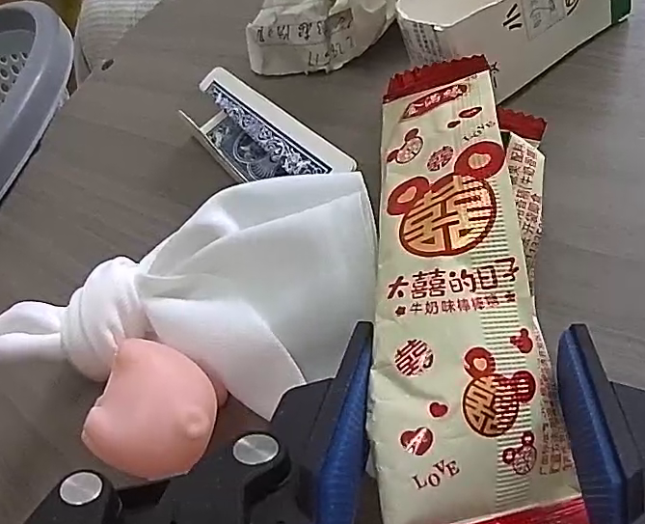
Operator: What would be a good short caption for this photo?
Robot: A gripper reaches toward assorted items on a grey tabletop.
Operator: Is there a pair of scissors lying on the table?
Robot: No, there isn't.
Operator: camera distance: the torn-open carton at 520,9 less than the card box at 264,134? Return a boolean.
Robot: true
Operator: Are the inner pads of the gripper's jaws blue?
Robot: Yes, the inner pads of both jaws are blue.
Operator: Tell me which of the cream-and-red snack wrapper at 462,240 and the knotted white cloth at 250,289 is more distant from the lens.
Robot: knotted white cloth
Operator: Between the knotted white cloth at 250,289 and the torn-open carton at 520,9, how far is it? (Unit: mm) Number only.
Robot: 111
